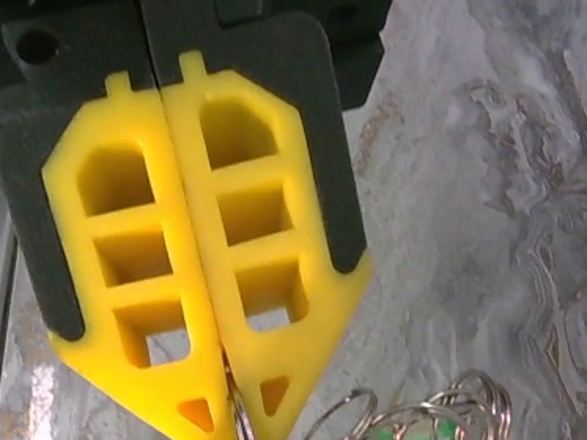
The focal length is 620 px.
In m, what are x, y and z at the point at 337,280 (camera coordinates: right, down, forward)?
(0.007, 0.010, 0.096)

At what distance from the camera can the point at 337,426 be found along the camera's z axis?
0.27 metres

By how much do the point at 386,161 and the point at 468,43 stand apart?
0.12 m

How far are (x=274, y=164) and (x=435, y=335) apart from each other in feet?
0.73

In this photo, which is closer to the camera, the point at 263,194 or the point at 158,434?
the point at 263,194

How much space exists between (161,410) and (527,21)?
0.42 metres

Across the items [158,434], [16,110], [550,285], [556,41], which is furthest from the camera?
[556,41]

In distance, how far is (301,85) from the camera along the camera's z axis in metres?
0.10

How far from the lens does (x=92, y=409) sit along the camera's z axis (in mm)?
262

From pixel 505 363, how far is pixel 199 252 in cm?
23.6

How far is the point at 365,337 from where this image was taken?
0.29 m

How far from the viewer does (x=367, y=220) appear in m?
0.34

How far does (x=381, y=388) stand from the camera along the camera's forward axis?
0.915 ft

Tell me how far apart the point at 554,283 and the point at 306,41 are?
264mm

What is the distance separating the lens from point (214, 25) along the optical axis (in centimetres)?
9.3

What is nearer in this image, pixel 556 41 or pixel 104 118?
pixel 104 118

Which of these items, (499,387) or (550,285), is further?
(550,285)

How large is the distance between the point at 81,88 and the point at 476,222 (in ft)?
0.91

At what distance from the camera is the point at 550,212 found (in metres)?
0.34

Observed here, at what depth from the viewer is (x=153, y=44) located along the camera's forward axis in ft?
0.30

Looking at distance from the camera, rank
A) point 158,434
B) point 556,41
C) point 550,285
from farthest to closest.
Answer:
point 556,41
point 550,285
point 158,434

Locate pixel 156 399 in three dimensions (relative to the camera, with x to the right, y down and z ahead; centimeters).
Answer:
(-2.1, 2.8, 9.1)

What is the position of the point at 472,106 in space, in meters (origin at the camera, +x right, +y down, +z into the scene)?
(0.107, -0.068, 0.391)
